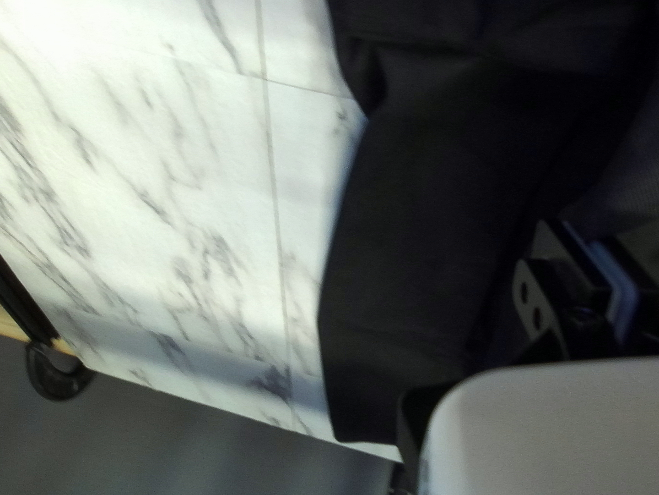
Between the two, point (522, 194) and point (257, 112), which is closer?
point (522, 194)

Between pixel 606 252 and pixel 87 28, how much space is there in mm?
267

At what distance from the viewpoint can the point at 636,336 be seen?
0.373 ft

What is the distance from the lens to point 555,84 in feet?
0.651

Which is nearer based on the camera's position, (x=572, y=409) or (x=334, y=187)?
(x=572, y=409)

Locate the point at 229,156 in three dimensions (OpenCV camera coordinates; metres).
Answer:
(-0.059, -0.053, 0.305)

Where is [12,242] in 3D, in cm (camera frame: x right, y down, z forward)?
(-27.7, -0.4, 46.2)

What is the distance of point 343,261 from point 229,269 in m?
0.107

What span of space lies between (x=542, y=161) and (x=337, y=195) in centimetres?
11.9

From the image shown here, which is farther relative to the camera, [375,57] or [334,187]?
[334,187]

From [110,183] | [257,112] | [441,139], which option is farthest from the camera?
[110,183]

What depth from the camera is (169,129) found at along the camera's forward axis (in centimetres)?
30.4

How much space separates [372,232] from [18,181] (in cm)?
27.3

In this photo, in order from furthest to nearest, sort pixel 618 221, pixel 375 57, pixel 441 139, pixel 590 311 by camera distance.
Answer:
pixel 441 139, pixel 375 57, pixel 618 221, pixel 590 311

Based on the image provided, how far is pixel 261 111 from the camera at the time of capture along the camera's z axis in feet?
0.896

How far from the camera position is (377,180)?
0.877 feet

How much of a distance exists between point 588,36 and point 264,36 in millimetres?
141

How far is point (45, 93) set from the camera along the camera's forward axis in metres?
0.315

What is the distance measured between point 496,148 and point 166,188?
217 millimetres

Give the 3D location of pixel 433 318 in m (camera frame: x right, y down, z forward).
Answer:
(0.070, 0.047, 0.332)

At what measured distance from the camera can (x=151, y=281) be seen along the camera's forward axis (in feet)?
1.438

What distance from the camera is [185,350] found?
1.711 feet

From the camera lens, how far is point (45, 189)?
0.388 m
